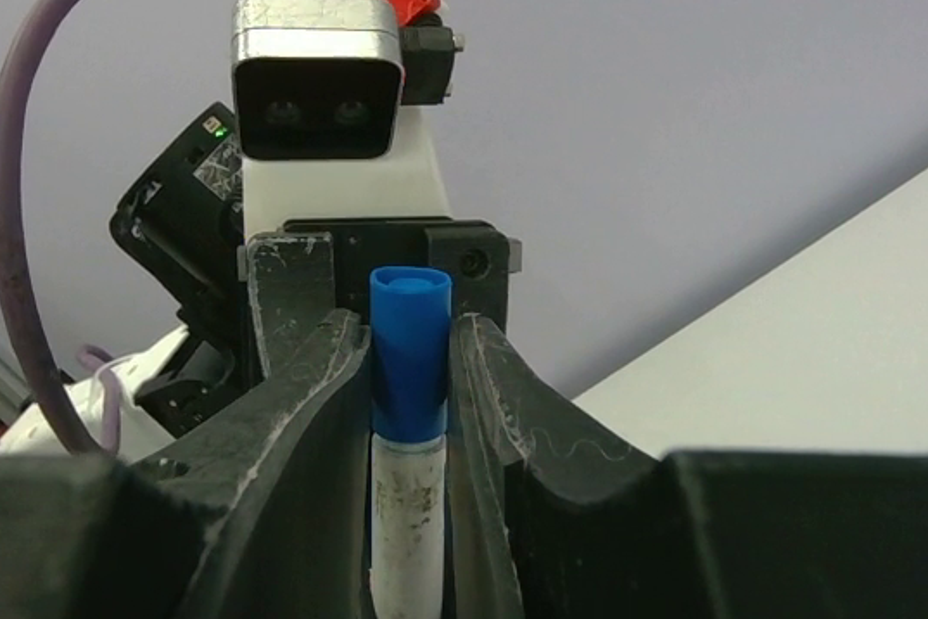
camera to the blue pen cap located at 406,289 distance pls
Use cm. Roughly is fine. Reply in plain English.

Somewhere near 14 cm.

